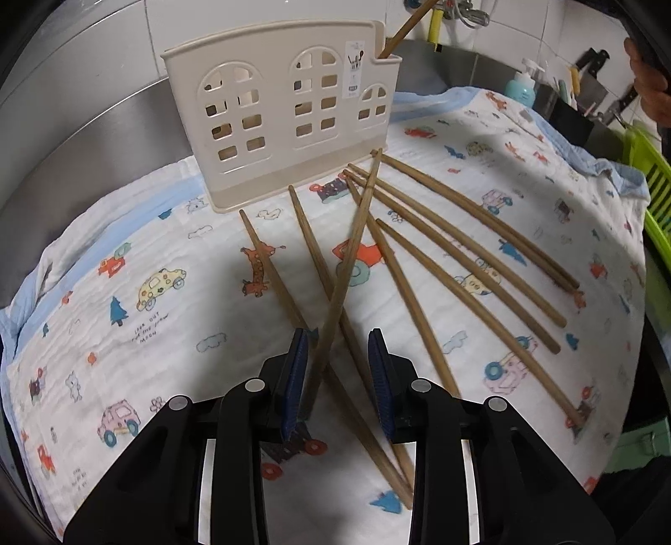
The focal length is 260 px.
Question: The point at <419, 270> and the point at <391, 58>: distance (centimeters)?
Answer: 18.4

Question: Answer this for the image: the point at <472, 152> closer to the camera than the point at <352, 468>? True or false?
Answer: False.

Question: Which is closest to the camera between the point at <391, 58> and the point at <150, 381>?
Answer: point at <150, 381>

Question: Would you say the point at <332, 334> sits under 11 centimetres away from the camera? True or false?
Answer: False.

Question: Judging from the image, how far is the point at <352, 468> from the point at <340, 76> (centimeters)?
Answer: 25.5

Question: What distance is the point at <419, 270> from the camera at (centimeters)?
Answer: 17.4

